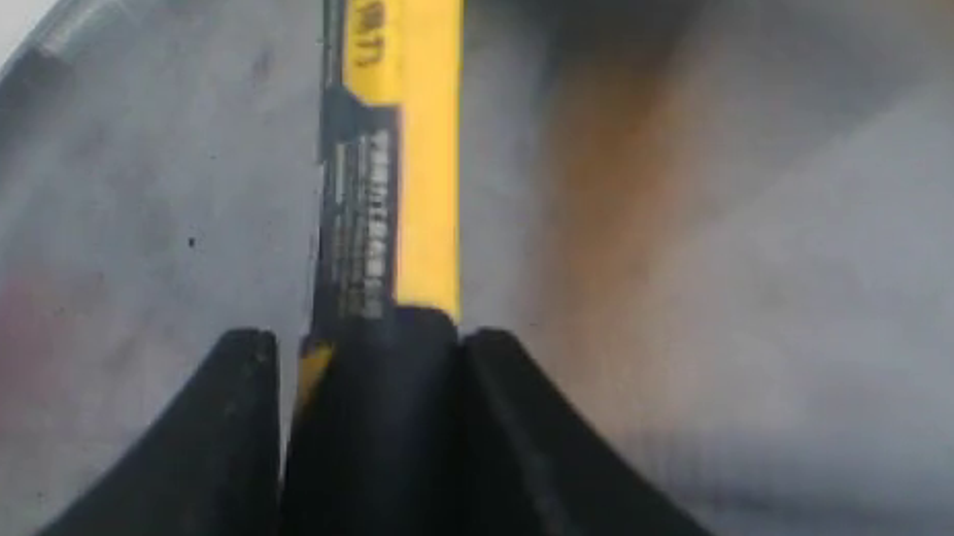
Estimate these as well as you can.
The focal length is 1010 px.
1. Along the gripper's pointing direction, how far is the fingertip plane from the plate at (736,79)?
0.045 m.
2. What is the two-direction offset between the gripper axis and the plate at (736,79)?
Right by 0.056 m, up by 0.025 m.
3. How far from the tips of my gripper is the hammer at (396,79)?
0.040 m.
